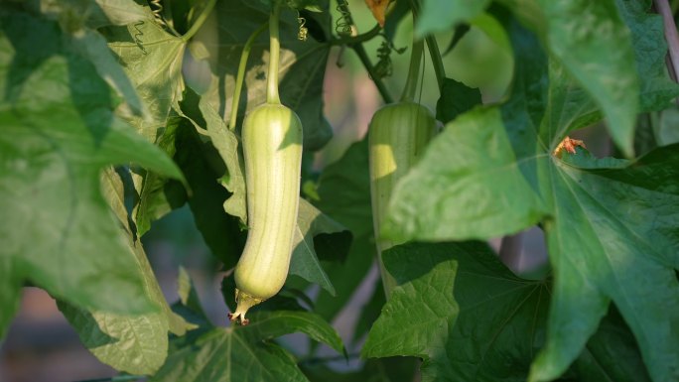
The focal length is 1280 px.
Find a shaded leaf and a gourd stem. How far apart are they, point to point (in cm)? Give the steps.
Shaded leaf: pixel (129, 328), depth ≈ 89.2 cm
Gourd stem: pixel (242, 74), depth ≈ 93.5 cm
Gap across the image ≈ 19.6 cm
Depth gap = 93.5 - 89.2 = 4.3 cm
Total distance = √(gap across the image² + depth gap²) = √(19.6² + 4.3²) = 20.1 cm
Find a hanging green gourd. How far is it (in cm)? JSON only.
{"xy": [396, 149], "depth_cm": 88.9}
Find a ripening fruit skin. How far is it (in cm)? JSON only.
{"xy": [268, 202], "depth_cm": 86.2}
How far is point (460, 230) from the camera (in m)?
0.714
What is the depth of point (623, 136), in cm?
68.0
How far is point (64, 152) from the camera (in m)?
0.707
